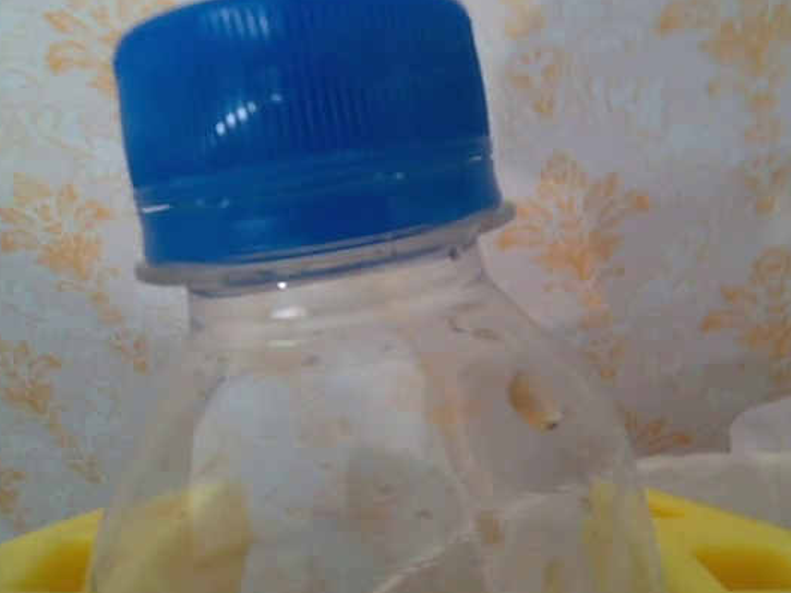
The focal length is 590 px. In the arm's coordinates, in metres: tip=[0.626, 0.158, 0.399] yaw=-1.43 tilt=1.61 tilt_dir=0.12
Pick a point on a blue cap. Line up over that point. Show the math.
Blue cap: at (304, 128)
Spot straight below the gripper: (417, 507)
Gap right in the image ≈ 0.006 m (measured in the arm's xy plane; from this camera angle, the point appears left of the landing spot)
Gap up in the image ≈ 0.000 m
Image right, in the arm's axes = (cos(yaw), sin(yaw)) = (cos(-1.43), sin(-1.43)) = (0.140, -0.990)
Image up, in the arm's axes = (-sin(yaw), cos(yaw)) = (0.990, 0.140)
Move = gap right × image right + gap up × image up = 0.006 × (0.140, -0.990) + 0.000 × (0.990, 0.140) = (0.001, -0.006) m
New position = tip + move = (0.626, 0.158) + (0.001, -0.006) = (0.627, 0.152) m
Length of the move = √(0.001² + (-0.006)²) = 0.006 m
Already lined up (within 0.02 m)? 0.006 < 0.02, so yes
